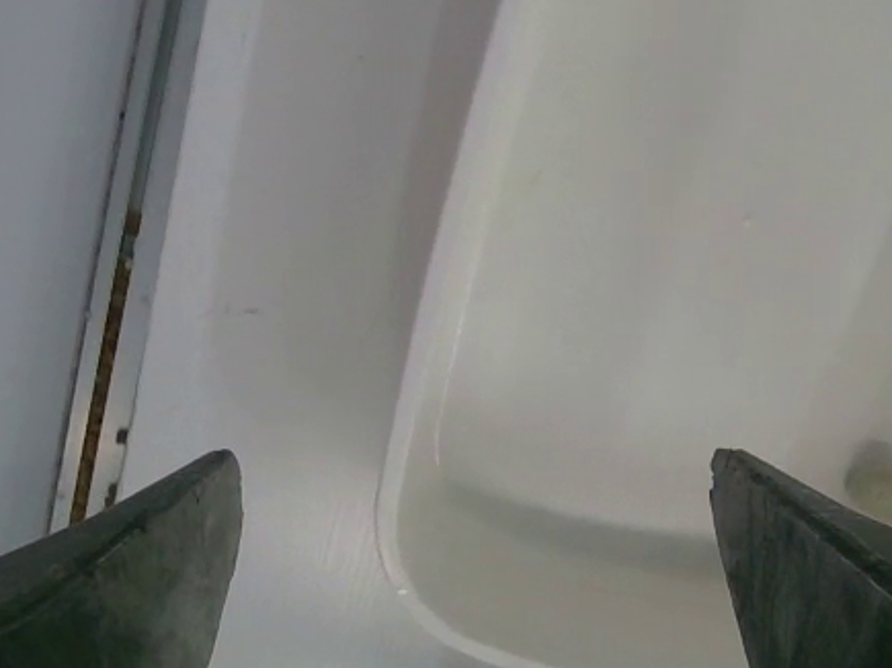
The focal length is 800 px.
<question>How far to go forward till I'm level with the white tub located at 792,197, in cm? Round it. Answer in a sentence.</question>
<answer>Along the tool axis, the white tub located at 792,197 sits beyond the tool tip by 26 centimeters.</answer>
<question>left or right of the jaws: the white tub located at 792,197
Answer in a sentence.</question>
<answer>In this image, the white tub located at 792,197 sits on the gripper's right.</answer>
